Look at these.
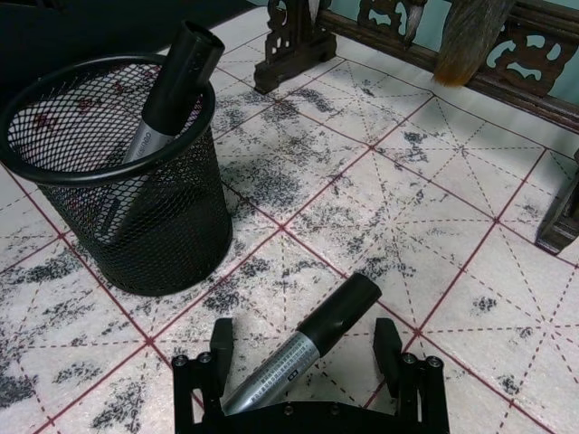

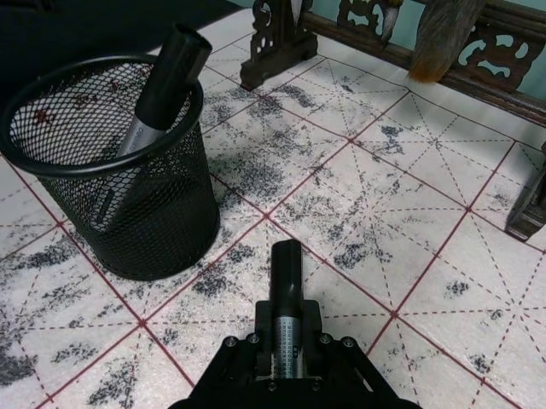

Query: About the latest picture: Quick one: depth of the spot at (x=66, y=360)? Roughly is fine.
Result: 17 cm
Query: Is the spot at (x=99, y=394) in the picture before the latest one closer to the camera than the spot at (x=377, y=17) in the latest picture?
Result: yes
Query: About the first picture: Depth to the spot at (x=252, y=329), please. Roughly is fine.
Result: 19 cm
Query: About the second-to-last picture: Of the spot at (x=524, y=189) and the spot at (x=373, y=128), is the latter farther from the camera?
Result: yes
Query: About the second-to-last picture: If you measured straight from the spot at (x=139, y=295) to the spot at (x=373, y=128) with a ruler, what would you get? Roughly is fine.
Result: 21 cm
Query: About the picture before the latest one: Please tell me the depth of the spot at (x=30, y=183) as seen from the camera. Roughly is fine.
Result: 26 cm
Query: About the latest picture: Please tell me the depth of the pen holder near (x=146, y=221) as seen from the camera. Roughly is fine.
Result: 17 cm
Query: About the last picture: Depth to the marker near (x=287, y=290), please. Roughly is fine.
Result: 16 cm
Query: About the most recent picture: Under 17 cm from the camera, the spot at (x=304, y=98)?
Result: no
